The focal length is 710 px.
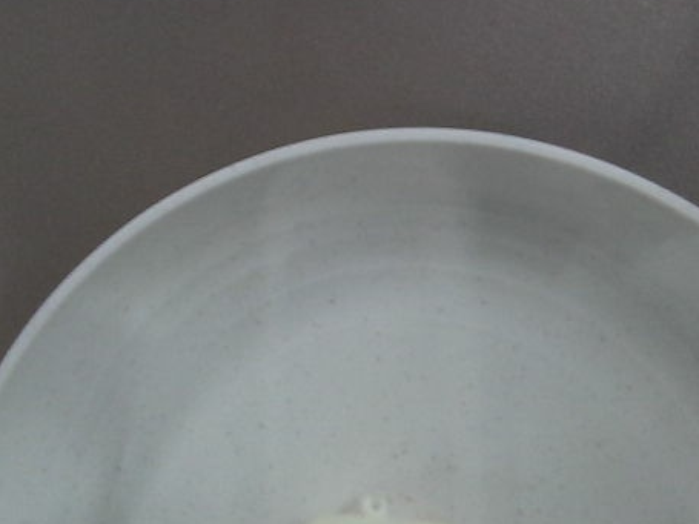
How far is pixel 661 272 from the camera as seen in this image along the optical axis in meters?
0.152

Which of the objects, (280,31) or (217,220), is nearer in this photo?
(217,220)

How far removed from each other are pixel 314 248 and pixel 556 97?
69mm

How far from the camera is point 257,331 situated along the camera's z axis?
16.6cm

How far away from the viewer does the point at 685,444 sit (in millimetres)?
159

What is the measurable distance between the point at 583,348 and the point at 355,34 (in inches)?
3.63

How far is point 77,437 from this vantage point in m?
0.159

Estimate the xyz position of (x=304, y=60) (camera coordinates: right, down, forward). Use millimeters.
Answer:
(-11, -51, 176)

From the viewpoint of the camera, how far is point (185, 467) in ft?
0.544

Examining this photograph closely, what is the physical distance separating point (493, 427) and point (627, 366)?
0.106 feet

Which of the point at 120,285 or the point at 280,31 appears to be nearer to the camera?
the point at 120,285

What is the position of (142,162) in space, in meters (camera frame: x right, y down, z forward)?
(-0.053, -0.025, 0.178)

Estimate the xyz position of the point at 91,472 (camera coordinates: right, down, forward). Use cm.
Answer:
(-5.9, 4.8, 16.2)

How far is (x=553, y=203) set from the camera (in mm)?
153

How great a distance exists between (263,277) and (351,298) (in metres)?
0.021

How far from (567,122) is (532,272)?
0.039 metres

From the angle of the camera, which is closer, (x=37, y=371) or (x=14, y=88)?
(x=37, y=371)

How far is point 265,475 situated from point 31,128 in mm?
106

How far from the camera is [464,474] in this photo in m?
0.163

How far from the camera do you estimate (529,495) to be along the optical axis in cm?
16.2

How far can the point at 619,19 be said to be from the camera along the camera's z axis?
0.172 meters
